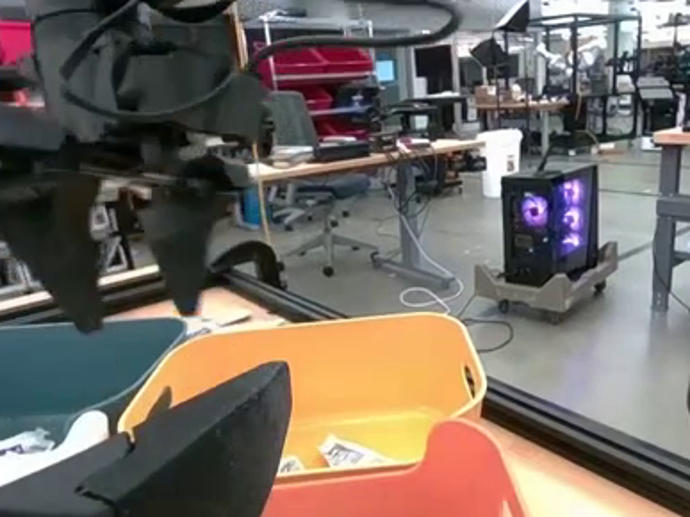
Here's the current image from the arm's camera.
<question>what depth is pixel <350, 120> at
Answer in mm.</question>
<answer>3859</answer>
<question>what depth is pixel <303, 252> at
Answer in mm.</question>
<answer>3939</answer>
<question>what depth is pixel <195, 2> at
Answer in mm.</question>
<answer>305</answer>
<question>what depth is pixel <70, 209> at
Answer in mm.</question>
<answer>283</answer>
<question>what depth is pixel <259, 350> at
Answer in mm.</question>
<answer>438</answer>
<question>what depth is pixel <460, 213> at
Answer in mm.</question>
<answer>4507</answer>
